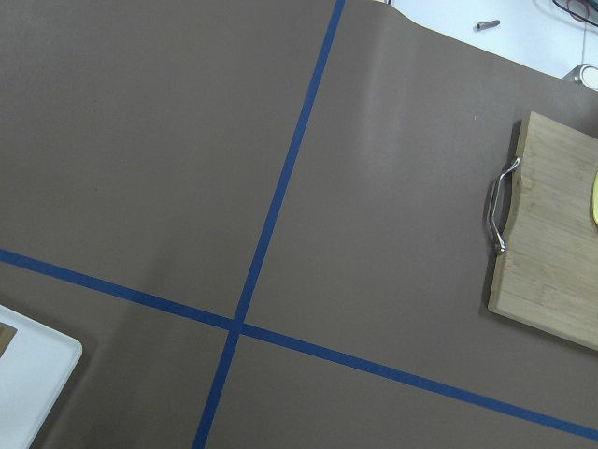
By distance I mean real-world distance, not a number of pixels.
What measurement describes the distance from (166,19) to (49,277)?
290mm

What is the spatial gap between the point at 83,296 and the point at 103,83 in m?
0.21

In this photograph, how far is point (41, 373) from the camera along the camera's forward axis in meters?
0.36

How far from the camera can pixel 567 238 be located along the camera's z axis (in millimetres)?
466

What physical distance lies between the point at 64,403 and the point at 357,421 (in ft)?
0.82

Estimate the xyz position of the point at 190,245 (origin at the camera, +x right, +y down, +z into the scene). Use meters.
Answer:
(-0.103, 0.017, 0.408)

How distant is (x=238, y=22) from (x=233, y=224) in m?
0.23

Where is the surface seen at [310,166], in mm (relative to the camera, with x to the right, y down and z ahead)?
(12, -63, 450)

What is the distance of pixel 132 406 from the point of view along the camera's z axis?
36.5 centimetres

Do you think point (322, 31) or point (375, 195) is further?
point (322, 31)

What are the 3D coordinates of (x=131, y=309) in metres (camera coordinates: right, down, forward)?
(-0.149, 0.073, 0.385)

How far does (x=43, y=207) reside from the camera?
39.3 centimetres

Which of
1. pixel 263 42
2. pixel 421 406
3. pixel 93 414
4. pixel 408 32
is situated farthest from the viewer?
pixel 408 32

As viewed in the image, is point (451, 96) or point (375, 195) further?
point (451, 96)

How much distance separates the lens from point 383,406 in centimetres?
40.2

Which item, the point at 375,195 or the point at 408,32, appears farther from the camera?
the point at 408,32

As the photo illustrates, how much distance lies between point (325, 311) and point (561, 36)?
0.63 m

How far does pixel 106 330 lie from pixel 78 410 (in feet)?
0.22

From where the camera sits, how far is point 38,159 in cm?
40.3

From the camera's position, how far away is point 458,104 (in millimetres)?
503

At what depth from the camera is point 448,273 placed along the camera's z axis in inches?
17.61

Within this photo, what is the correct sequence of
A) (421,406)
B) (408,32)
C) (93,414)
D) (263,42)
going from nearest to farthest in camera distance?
(93,414), (421,406), (263,42), (408,32)

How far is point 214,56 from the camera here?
46.2cm
